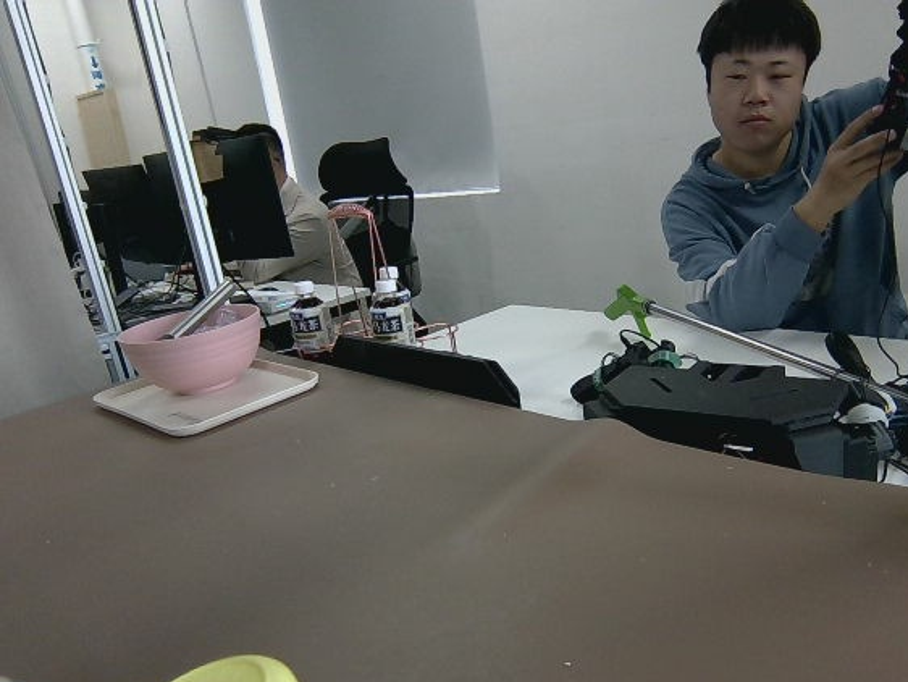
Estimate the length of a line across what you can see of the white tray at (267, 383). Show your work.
Real span: about 26.2 cm
Edges: (122, 413), (315, 382)
Span in pixels = sqrt((315 - 122)^2 + (413 - 382)^2) = 195 px
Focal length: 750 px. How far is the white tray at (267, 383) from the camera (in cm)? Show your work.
Distance from the camera = focal length * real span / span in pixels = 750 * 26.2 / 195 = 100.8 cm
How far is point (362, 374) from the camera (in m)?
1.078
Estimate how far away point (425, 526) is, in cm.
63.6
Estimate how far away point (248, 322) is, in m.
1.082
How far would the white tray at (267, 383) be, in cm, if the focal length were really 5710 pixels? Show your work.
Distance from the camera = focal length * real span / span in pixels = 5710 * 26.2 / 195 = 767.2 cm
